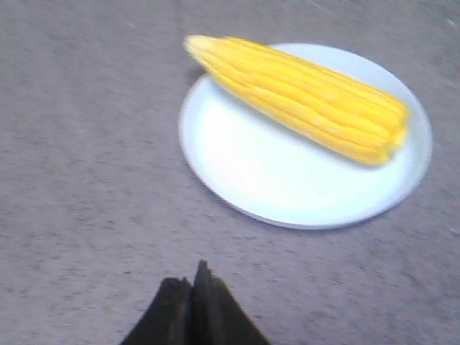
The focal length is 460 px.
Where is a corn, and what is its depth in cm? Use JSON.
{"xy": [338, 111], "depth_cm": 32.6}
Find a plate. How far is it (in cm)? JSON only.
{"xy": [279, 177], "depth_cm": 34.9}
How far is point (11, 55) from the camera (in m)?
0.473
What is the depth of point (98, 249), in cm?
33.2
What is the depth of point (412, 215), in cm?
32.3
